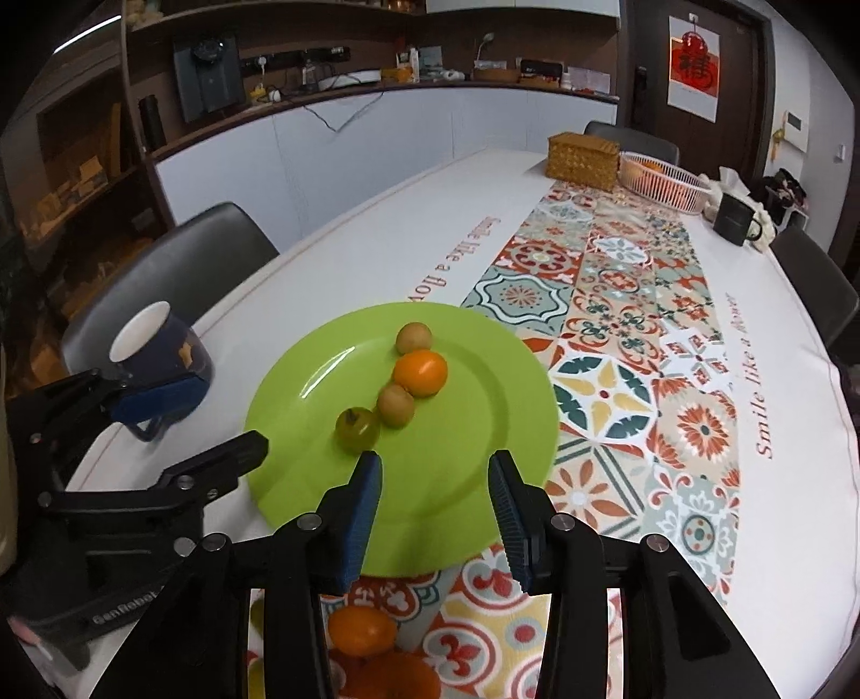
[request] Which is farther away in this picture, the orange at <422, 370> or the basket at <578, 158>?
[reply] basket
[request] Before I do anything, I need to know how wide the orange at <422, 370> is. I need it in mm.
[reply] 35
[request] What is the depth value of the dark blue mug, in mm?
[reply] 195
